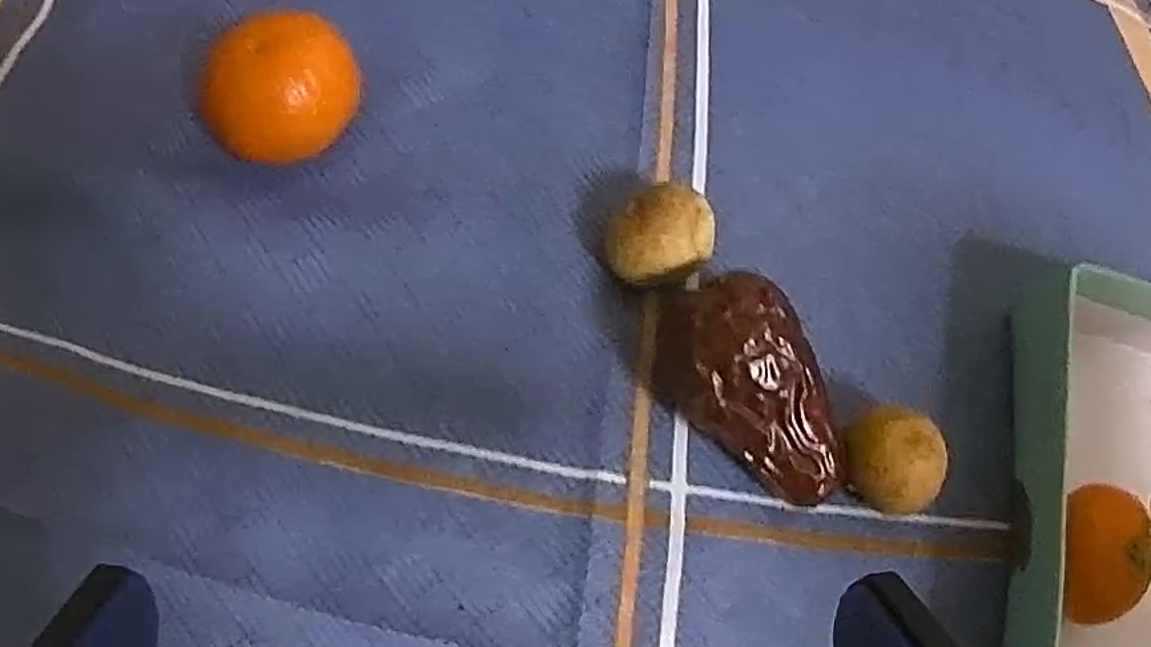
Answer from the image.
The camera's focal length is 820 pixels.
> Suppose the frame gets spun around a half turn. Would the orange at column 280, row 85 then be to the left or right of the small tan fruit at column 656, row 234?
right
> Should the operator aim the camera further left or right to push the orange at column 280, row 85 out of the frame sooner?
right
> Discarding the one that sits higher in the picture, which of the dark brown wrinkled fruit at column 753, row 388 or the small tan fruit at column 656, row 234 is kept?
the dark brown wrinkled fruit
